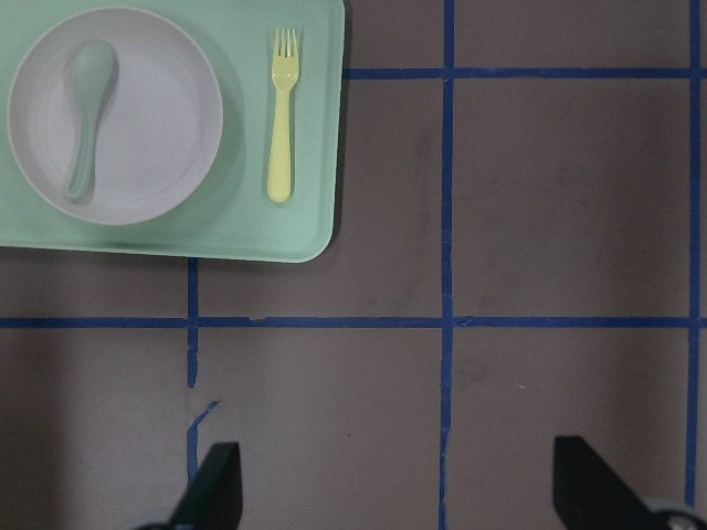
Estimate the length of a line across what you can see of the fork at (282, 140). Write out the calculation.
Real span ≈ 16.3 cm
Edge pixels: (280, 201), (287, 29)
Apparent span = √((287 − 280)² + (201 − 29)²) = 172 px
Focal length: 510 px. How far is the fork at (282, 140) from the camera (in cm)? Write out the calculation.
Depth = focal length × real span ÷ apparent span = 510 × 16.3 ÷ 172 = 48.3 cm
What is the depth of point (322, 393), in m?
0.493
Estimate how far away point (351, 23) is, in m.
0.485
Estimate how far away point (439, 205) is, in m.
0.488
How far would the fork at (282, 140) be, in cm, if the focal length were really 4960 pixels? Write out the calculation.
Depth = focal length × real span ÷ apparent span = 4960 × 16.3 ÷ 172 = 470.0 cm
